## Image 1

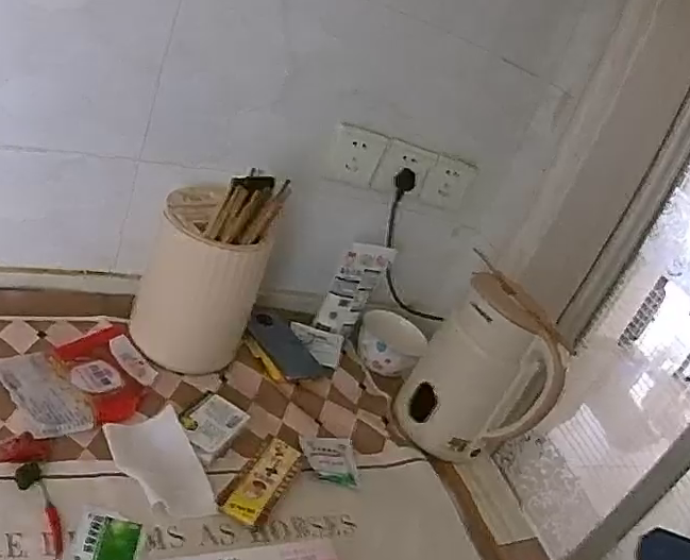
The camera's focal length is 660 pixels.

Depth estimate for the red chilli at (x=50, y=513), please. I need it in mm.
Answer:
561 mm
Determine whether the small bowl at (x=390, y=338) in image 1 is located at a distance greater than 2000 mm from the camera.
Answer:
nope
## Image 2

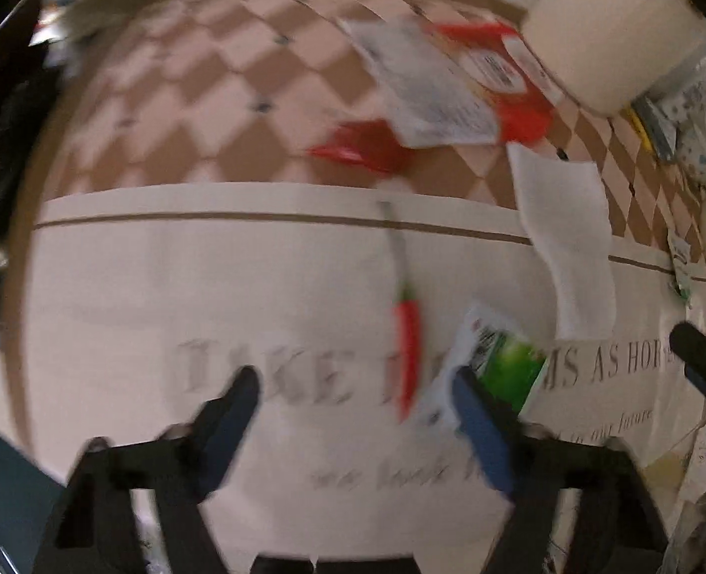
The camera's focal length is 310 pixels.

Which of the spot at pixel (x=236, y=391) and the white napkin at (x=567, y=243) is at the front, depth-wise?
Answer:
the spot at pixel (x=236, y=391)
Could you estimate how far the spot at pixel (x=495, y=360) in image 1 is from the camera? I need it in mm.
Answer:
833 mm
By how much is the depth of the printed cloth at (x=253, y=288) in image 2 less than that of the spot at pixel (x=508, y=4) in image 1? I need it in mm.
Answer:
730 mm
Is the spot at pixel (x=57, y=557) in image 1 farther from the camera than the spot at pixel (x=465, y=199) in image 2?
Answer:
yep
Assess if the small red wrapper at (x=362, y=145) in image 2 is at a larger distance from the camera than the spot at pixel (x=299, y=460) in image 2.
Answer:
yep
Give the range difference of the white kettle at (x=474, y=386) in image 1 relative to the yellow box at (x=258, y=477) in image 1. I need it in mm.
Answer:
148 mm
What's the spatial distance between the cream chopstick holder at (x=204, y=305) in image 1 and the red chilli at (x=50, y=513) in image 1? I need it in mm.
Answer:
323 mm
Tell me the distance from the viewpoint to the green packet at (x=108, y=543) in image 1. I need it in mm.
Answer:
563 mm
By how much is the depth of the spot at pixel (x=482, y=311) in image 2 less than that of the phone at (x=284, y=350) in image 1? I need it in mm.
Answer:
782 mm
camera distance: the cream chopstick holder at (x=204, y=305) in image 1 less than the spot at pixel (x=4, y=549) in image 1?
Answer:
nope
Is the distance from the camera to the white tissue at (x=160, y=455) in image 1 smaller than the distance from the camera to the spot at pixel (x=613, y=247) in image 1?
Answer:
yep
